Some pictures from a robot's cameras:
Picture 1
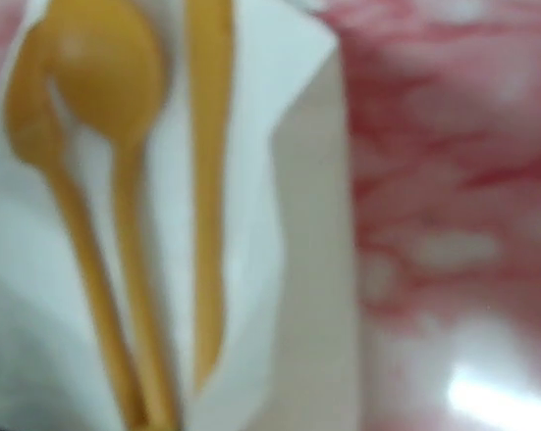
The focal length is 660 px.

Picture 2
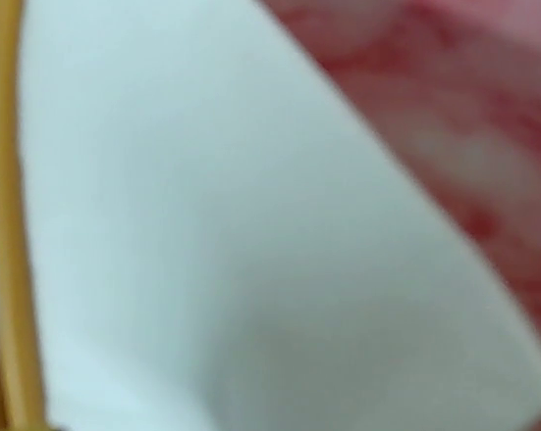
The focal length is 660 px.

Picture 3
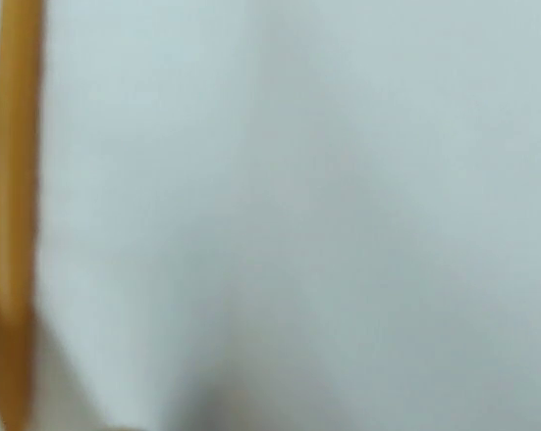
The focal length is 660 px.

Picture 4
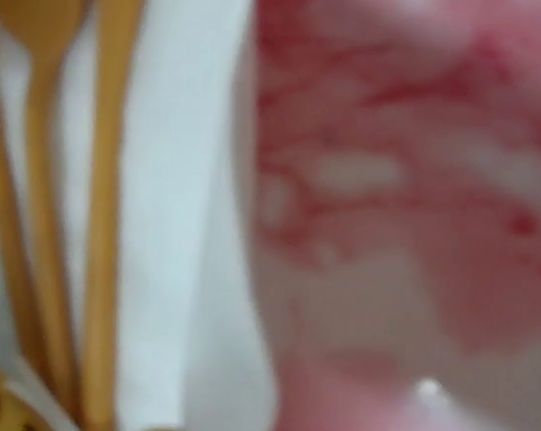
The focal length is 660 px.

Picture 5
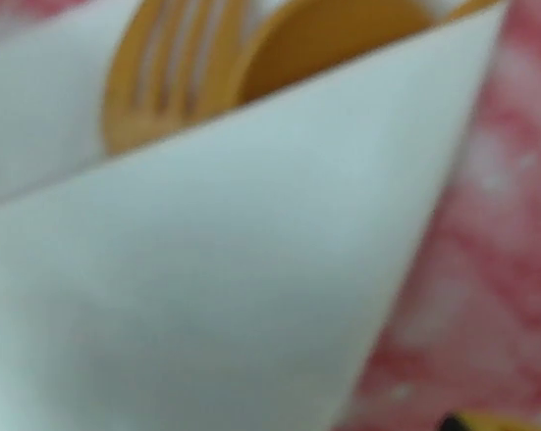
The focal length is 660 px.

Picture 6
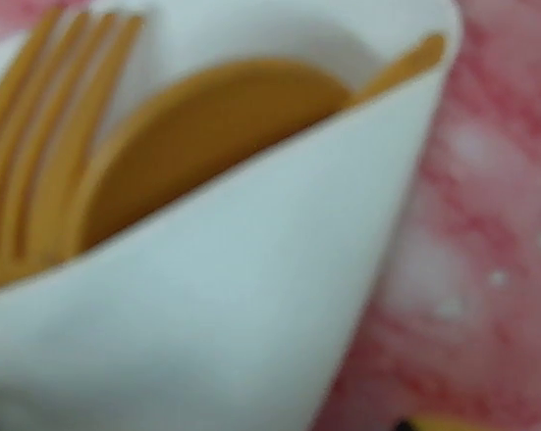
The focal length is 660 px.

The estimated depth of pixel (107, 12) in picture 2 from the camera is 10 cm.
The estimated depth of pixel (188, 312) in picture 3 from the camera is 10 cm.
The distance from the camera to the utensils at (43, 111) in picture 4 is 15 cm.
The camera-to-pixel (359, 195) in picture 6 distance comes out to 8 cm.
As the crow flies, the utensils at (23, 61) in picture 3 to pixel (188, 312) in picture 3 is 5 cm.
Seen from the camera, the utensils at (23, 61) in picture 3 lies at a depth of 10 cm.
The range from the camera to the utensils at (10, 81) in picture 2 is 12 cm.
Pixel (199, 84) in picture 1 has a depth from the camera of 15 cm.
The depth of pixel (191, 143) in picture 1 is 15 cm.
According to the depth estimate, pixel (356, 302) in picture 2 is 9 cm from the camera.
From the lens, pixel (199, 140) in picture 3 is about 9 cm away.
